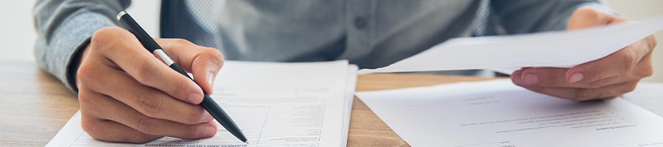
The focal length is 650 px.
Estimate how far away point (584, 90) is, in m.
0.571
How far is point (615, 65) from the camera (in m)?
0.544
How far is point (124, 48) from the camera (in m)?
0.441
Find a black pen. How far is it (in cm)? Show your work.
Position in the image: (174, 65)
Endpoints: (120, 12), (247, 142)
Apparent size = √((247 − 120)² + (142 − 12)²) = 182 px
Actual size ≈ 12.8 cm
Distance = focal length × actual size ÷ apparent size = 650 × 12.8 ÷ 182 = 45.7 cm
